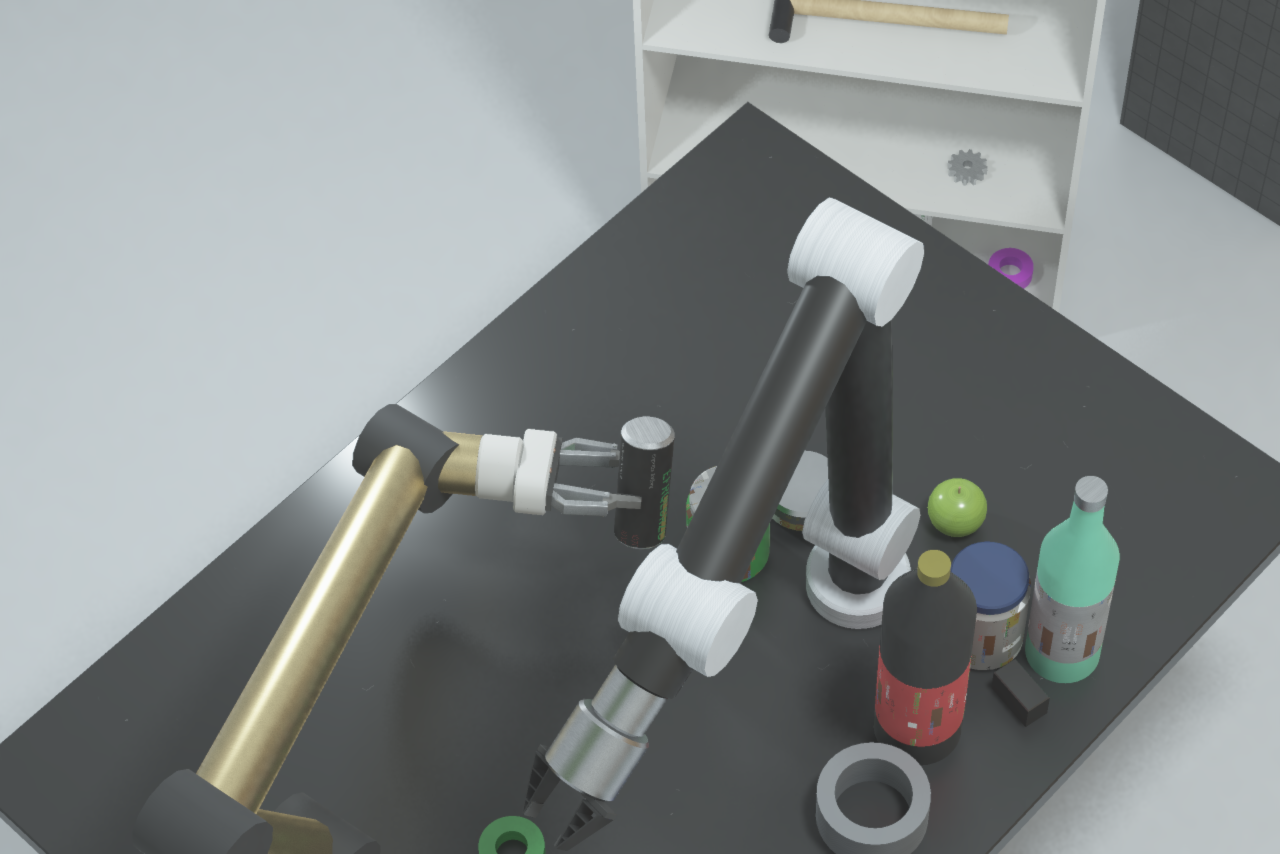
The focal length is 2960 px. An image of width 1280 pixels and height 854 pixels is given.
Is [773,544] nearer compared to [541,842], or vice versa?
[541,842]

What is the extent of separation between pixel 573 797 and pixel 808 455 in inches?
17.83

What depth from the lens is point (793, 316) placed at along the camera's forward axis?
253.7cm

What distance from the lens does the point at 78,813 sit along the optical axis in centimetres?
294.3

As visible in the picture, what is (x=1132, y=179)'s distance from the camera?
4176 mm

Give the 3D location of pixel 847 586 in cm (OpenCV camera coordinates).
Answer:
(21.1, 16.2, 301.3)

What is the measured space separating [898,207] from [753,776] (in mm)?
739

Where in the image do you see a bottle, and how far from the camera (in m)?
[1073, 590], 2.848 m

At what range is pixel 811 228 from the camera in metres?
2.532

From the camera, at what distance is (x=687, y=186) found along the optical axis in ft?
11.061

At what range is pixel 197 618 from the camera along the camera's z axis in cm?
306.7

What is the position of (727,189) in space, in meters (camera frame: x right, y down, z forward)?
(0.099, -0.270, 3.367)

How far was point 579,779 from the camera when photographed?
8.229ft

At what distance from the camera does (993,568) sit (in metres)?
2.931

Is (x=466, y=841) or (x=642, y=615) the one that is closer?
(x=642, y=615)

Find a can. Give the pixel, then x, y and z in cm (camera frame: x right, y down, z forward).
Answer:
[644, 481], at (0.4, 5.4, 294.8)

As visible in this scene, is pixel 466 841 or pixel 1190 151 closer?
pixel 466 841

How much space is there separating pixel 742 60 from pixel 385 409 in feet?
2.911

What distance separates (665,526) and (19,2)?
186.1 cm
